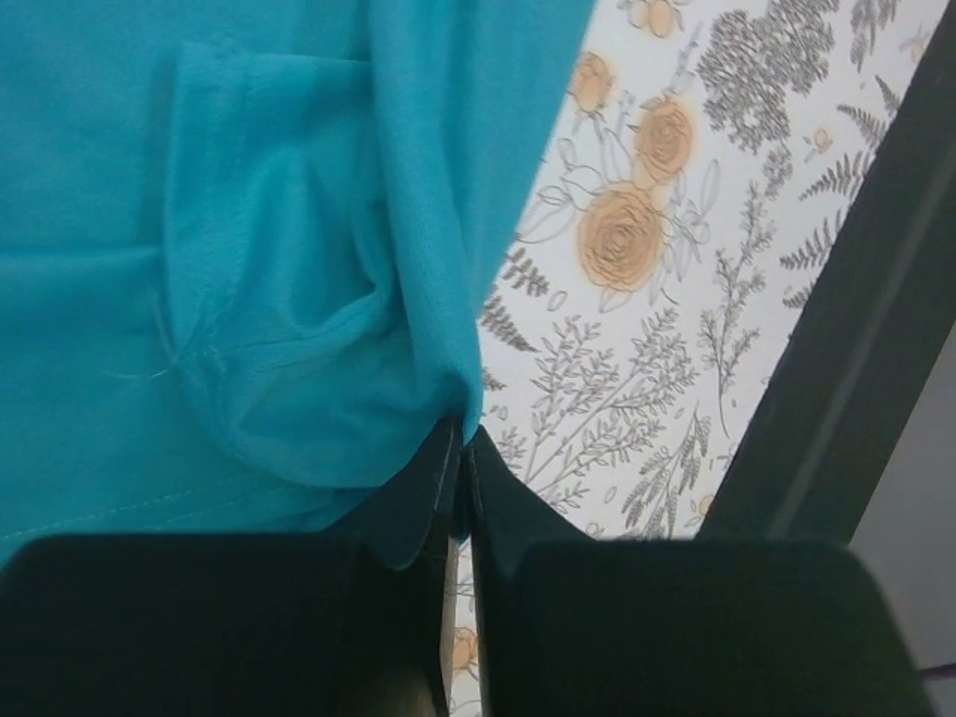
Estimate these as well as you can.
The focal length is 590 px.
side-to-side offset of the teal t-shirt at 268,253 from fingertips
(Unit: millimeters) About 56 mm left.
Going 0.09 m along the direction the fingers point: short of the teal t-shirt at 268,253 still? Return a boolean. false
